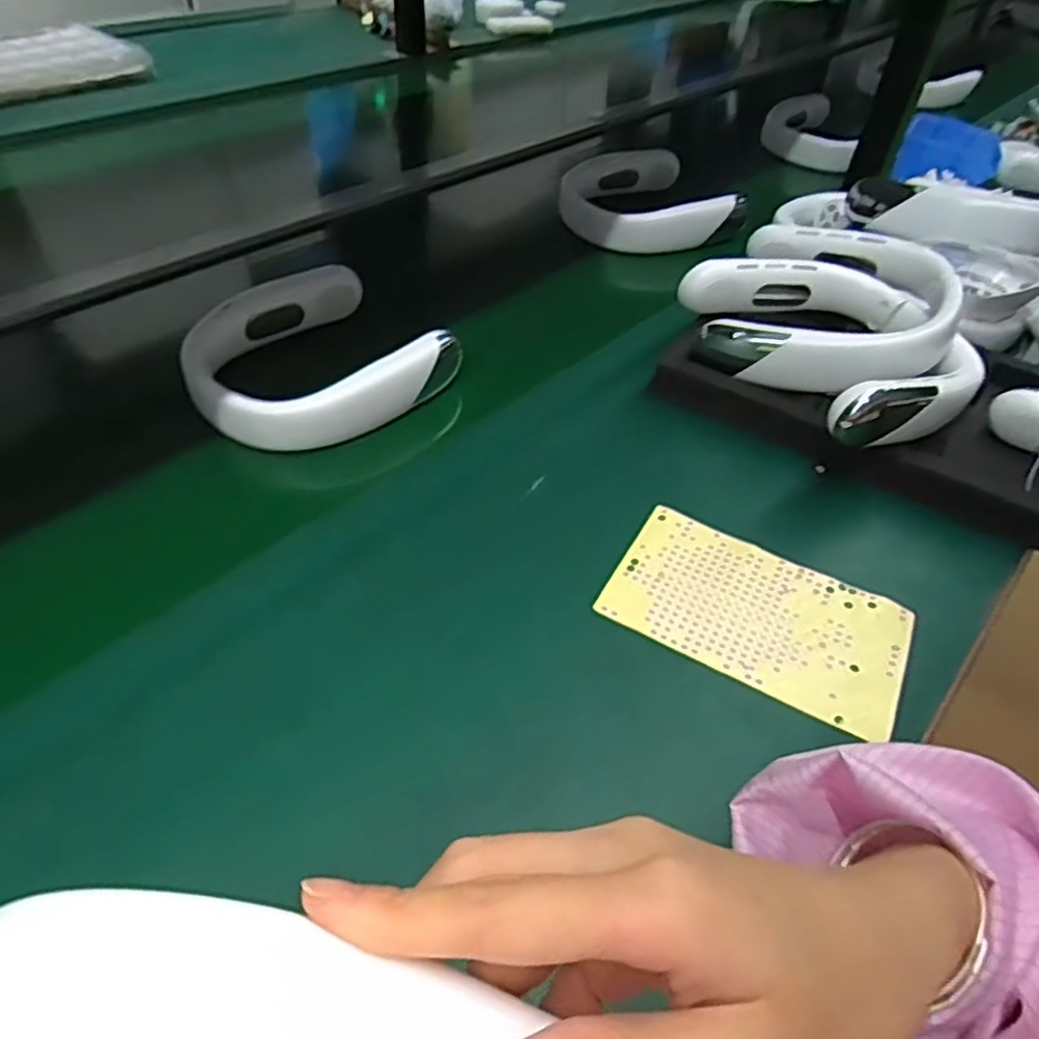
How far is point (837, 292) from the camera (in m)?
0.57
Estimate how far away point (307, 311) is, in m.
0.59
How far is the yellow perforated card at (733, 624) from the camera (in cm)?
47.2
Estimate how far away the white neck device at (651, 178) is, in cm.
87.8
